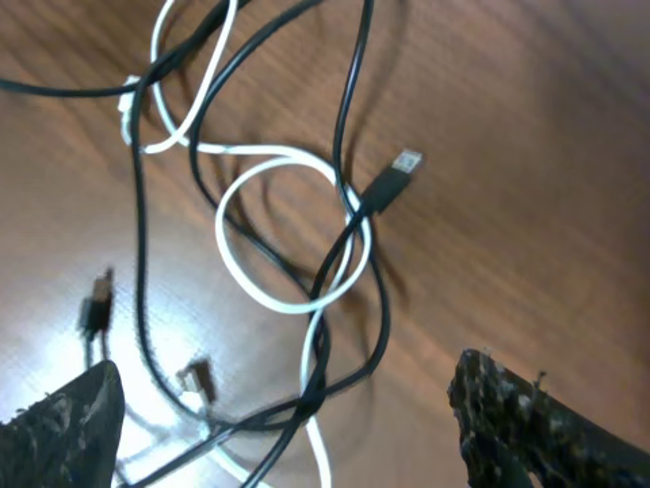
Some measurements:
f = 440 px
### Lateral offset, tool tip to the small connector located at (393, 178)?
Should be 64 millimeters right.

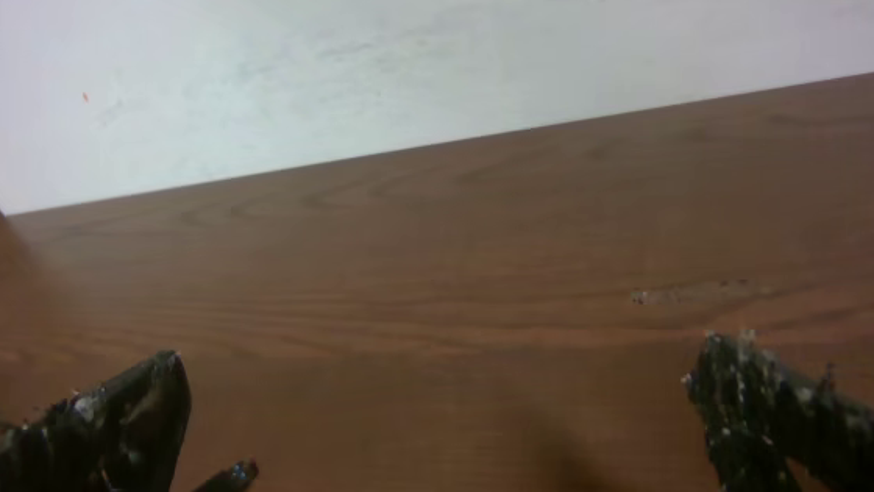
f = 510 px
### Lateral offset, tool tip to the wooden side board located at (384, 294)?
Should be 34 millimeters left.

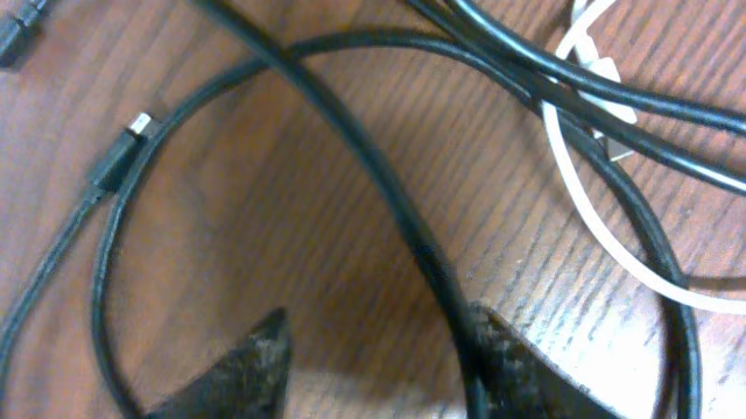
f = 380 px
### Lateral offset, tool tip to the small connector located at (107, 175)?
Should be 83 millimeters left.

